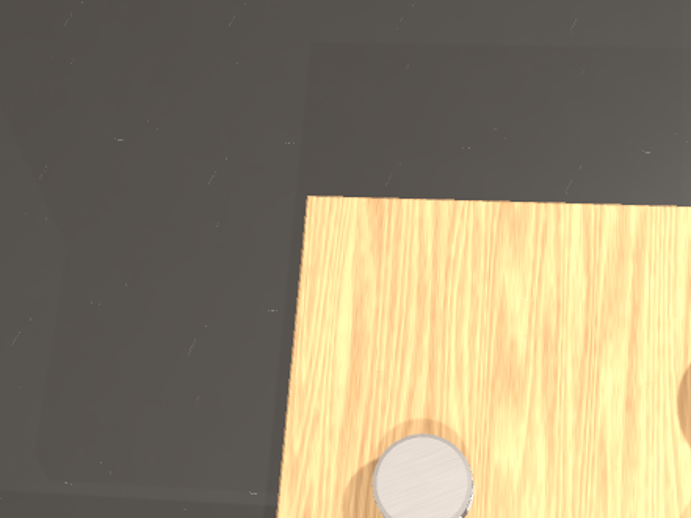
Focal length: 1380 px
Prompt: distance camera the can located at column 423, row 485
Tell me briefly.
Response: Estimated at 1.16 m.

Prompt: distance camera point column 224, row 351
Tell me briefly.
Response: Estimated at 2.00 m.

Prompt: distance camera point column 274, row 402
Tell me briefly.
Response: Estimated at 1.97 m.

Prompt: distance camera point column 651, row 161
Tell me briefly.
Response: Estimated at 2.02 m.

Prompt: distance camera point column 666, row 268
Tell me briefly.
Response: Estimated at 1.23 m.

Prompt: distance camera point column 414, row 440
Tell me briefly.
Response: Estimated at 1.17 m.

